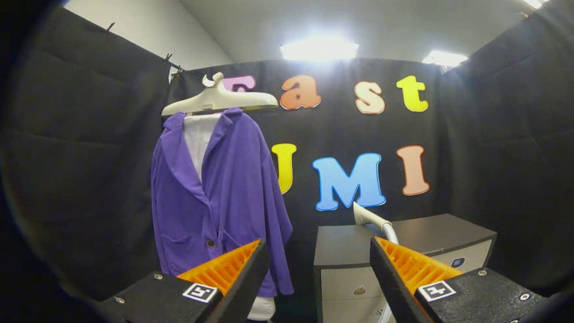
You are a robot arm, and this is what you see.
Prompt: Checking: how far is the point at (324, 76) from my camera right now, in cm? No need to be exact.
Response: 113 cm.

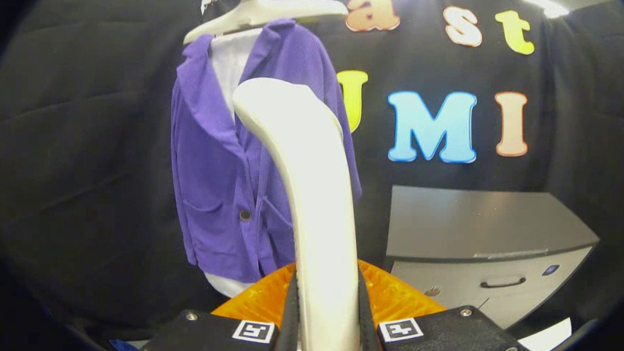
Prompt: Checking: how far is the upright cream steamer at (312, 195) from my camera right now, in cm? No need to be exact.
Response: 11 cm.

